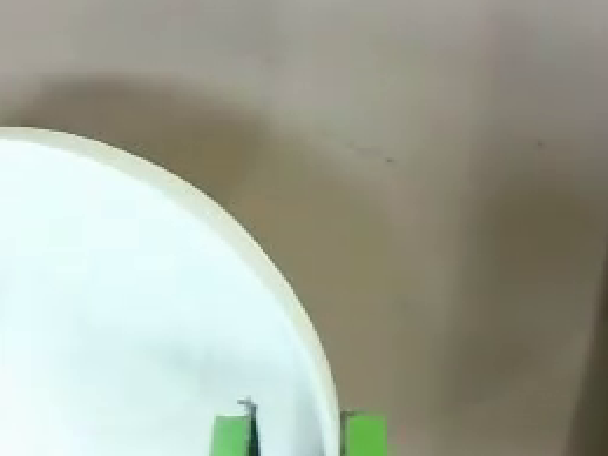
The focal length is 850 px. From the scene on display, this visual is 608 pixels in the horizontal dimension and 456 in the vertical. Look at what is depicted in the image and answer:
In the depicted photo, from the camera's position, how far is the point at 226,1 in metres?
0.157

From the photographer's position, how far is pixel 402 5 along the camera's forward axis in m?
0.153

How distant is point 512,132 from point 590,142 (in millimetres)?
15

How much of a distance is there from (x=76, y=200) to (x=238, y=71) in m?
0.041

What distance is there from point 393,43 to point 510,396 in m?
0.078

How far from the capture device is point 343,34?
0.156 m

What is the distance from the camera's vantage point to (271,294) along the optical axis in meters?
0.131

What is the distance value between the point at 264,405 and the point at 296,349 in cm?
1.8

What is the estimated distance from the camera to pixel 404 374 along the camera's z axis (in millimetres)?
177

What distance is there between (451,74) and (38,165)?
0.251 feet

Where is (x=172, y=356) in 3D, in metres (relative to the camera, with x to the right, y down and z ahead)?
(-0.025, 0.024, 0.158)

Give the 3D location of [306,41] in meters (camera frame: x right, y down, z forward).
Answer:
(0.001, -0.035, 0.158)

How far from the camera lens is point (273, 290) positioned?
0.432 feet

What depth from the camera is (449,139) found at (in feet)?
0.526

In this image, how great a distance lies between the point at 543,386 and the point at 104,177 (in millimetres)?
103

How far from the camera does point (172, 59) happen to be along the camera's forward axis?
16.2cm

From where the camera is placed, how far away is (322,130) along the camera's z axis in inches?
6.41

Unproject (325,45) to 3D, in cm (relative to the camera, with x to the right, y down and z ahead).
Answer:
(0.4, -3.4, 15.7)
